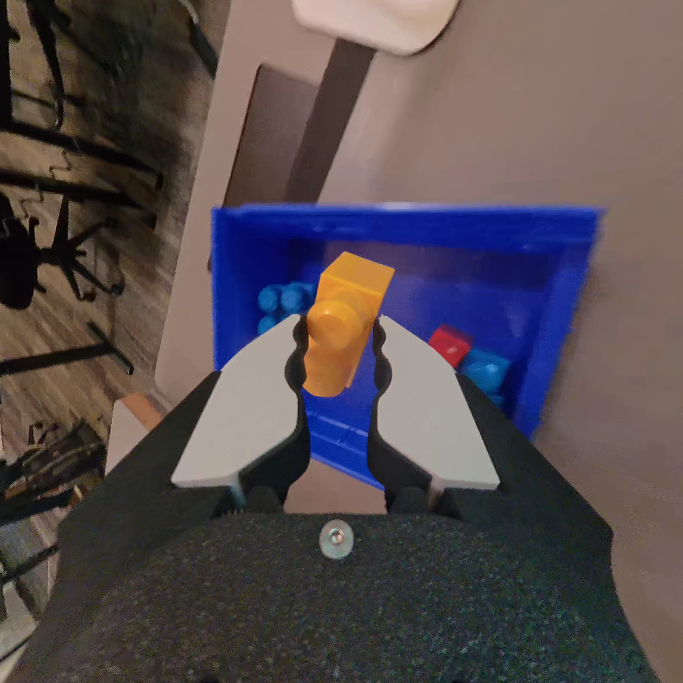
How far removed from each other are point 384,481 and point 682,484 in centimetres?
31.0

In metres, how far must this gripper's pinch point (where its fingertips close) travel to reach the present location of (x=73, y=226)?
2.655

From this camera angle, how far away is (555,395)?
0.835ft

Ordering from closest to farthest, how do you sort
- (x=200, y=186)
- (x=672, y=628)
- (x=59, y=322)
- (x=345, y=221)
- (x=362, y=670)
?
(x=362, y=670), (x=345, y=221), (x=672, y=628), (x=200, y=186), (x=59, y=322)

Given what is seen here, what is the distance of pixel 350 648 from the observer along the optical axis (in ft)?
0.125

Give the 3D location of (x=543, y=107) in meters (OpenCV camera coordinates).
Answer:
(0.155, -0.180, 0.220)

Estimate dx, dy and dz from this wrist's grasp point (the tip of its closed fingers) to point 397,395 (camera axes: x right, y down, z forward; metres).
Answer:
(0.018, 0.025, -0.059)

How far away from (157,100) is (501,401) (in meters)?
1.912

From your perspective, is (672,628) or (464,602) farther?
(672,628)

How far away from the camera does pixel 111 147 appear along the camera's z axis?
1.576m

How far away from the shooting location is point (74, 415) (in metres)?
2.590

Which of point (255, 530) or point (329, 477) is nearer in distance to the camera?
point (255, 530)

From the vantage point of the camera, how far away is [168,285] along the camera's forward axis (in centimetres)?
160.5

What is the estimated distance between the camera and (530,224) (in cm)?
17.2

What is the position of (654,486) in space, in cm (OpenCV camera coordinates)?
(25.7, 11.9, 23.5)

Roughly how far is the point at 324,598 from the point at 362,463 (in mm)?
229

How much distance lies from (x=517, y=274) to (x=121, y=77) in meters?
2.134

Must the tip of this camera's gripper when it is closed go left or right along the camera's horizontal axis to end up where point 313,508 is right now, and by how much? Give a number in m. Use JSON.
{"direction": "left", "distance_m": 0.040}

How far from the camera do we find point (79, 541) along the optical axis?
5.1 cm

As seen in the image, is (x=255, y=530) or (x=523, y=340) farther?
(x=523, y=340)

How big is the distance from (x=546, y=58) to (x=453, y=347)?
0.738 feet

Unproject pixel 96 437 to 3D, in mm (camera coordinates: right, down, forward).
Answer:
(-2086, 818, 2437)

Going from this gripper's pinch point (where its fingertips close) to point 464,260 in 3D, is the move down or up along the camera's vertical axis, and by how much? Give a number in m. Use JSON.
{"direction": "up", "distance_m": 0.066}

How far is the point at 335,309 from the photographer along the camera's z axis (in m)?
0.122

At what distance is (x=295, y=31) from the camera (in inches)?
11.60

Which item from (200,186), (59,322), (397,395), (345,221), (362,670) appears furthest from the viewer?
(59,322)

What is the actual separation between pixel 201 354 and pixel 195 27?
1.516 meters
